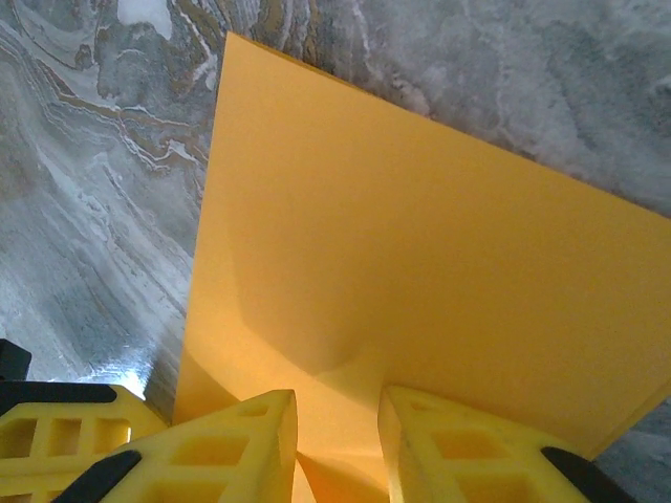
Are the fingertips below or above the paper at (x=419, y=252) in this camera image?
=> Below.
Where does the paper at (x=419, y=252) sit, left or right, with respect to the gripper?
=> Right.
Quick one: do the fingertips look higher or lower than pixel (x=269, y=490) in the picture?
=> Higher.
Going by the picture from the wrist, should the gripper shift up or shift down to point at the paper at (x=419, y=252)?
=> Up.
